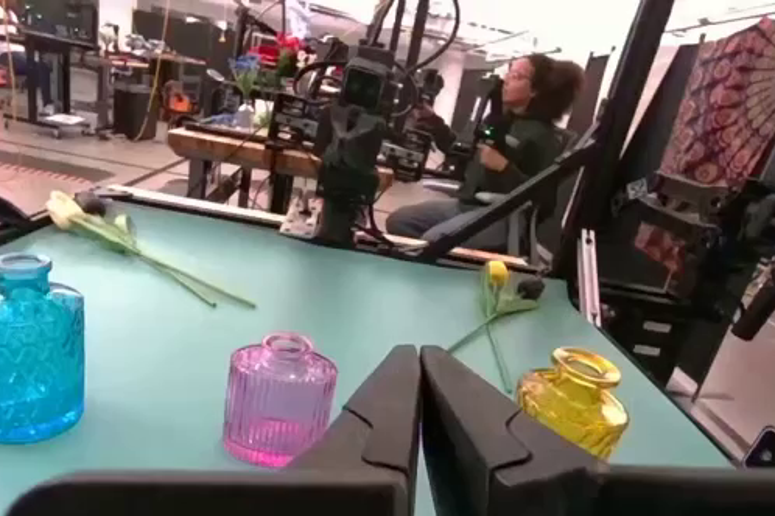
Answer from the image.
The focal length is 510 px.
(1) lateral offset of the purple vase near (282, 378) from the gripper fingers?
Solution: Approximately 6.9 cm left.
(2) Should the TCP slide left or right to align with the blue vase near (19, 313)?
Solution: From what I can see, left.
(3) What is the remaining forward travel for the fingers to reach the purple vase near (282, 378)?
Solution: About 17.9 cm.
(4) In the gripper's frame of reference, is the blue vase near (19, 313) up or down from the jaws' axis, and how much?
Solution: Move 6.1 cm down.
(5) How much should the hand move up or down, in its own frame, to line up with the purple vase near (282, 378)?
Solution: It's 10.7 cm down in the gripper's frame.
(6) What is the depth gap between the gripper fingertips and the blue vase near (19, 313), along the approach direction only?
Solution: Still 17.2 cm.
